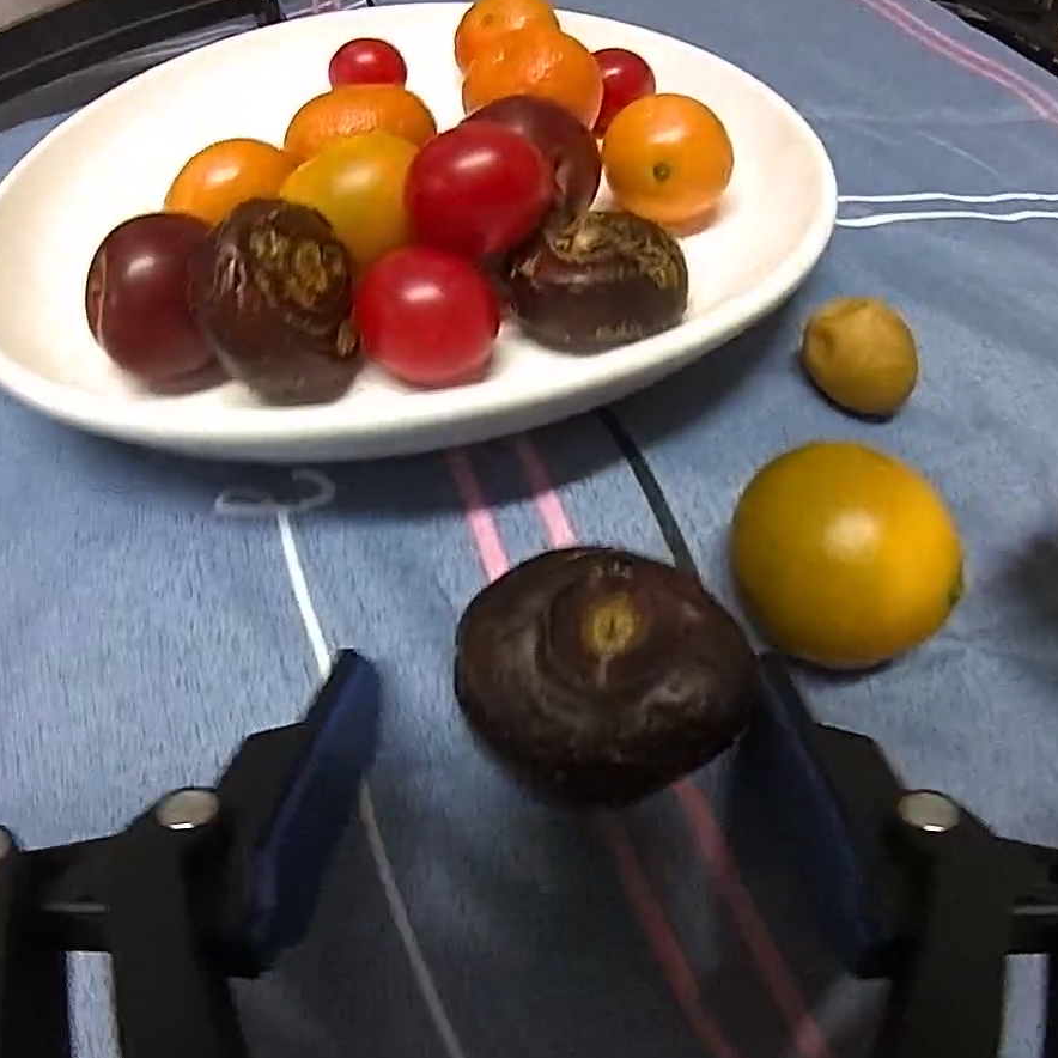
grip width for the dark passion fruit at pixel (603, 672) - 4.1 centimetres
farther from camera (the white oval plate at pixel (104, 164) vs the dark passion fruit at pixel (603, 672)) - the white oval plate
